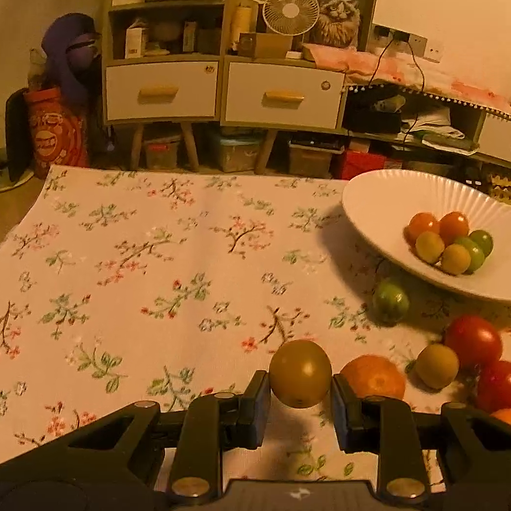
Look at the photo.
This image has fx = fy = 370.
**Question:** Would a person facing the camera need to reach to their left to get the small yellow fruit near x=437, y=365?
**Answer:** yes

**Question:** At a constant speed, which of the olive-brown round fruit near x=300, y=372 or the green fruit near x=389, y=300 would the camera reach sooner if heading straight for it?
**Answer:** the olive-brown round fruit

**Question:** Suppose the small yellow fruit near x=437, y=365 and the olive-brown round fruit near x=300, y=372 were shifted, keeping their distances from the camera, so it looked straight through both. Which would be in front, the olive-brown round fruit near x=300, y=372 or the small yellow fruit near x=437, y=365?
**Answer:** the olive-brown round fruit

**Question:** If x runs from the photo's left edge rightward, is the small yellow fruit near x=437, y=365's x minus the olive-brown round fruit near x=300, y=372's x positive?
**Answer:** yes

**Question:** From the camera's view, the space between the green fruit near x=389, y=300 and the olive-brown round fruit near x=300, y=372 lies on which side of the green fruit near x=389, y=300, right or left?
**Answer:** left

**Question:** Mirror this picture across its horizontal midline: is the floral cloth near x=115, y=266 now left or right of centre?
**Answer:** left

